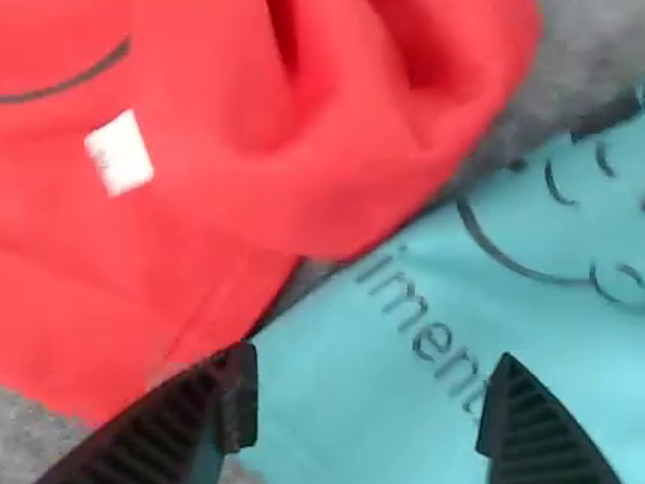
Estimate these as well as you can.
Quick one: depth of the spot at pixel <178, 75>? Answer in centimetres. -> Around 17.9 centimeters.
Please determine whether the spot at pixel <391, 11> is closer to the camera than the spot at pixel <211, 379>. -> No.
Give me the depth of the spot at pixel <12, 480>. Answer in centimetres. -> Around 23.0 centimeters.
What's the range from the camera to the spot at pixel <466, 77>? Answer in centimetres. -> Around 18.0 centimeters.
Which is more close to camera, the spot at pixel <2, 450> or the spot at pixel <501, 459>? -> The spot at pixel <501, 459>.
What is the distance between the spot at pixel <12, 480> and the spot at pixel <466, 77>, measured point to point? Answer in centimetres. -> Around 19.8 centimeters.
